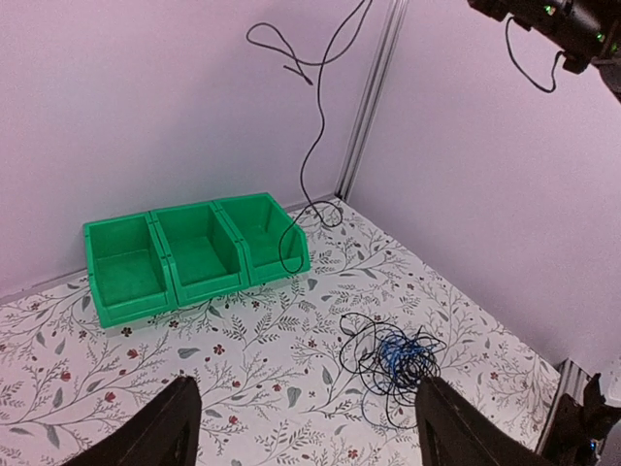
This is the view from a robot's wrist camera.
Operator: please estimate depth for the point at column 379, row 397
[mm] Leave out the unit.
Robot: 434
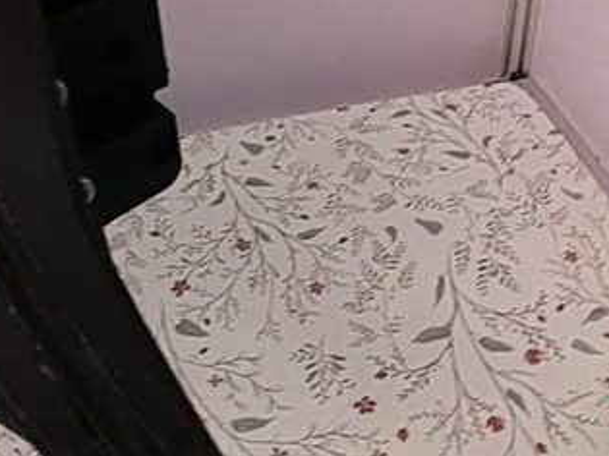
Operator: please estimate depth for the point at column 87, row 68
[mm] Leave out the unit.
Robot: 122
